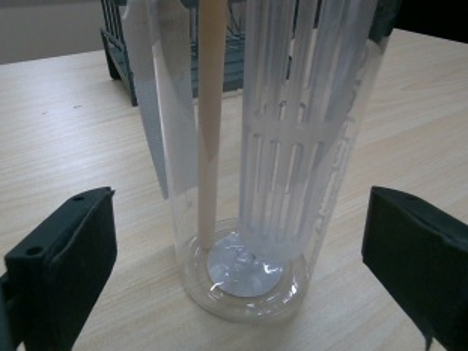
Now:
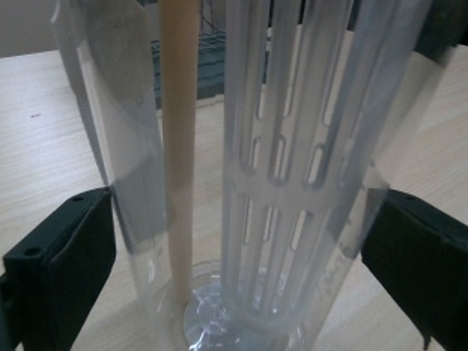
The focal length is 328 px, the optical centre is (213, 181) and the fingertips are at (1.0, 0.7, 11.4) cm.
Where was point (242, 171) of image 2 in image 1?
[256, 117]
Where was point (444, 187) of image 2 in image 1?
[441, 169]
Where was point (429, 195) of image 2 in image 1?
[426, 175]
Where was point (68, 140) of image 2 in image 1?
[106, 127]
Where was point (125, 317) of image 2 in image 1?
[159, 258]
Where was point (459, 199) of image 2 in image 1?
[454, 179]
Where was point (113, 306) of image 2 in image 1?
[150, 250]
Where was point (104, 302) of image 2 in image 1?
[142, 247]
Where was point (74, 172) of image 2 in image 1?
[112, 152]
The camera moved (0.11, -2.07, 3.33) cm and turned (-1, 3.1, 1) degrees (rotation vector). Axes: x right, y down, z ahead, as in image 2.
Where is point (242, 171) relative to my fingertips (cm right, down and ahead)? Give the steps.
In image 1: (256, 117)
Lens distortion: small
Without the rotation = (256, 117) rotated by (1, -3.1, -1) degrees = (237, 111)
Disparity in y = 111 - 171 = -60 px
Pixels from centre = 111 - 181 = -70 px
Depth = (focal length * move down - pixels from centre * move ahead) / disparity = (328 * (-2.07) - (-70) * 3.33) / (-60) = (-678.96 - (-233.1)) / (-60) = -445.86 / (-60) = 7.4 cm
Right of the camera = (x - centre x) * depth / focal length = (242 - 213) * 7.4 / 328 = 0.7 cm
Down from the camera = (y - centre y) * depth / focal length = (171 - 181) * 7.4 / 328 = -0.2 cm
From the fingertips = (right, down, depth) - fingertips = (0.7, -0.2, 7.4) - (1.0, 0.7, 11.4) = (-0.3, -0.9, -4.0) cm
If I closed now, would that point be between the fingertips? no
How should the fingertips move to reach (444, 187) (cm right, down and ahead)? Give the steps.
In image 1: (441, 169)
Lens distortion: small
Without the rotation = (441, 169) rotated by (1, -3.1, -1) degrees = (416, 160)
Disparity in x = 416 - 444 = -28 px
Pixels from centre = 416 - 213 = 203 px
Depth = (focal length * move right - pixels from centre * move ahead) / disparity = (328 * 0.11 - 203 * 3.33) / (-28) = (36.08 - 675.99) / (-28) = -639.91 / (-28) = 22.9 cm
Right of the camera ~ 16.3 cm
Down from the camera ~ 0.5 cm
From the fingertips = (right, down, depth) - fingertips = (16.3, 0.5, 22.9) - (1.0, 0.7, 11.4) = (15.3, -0.2, 11.5) cm
If I closed now, would that point be between the fingertips? no
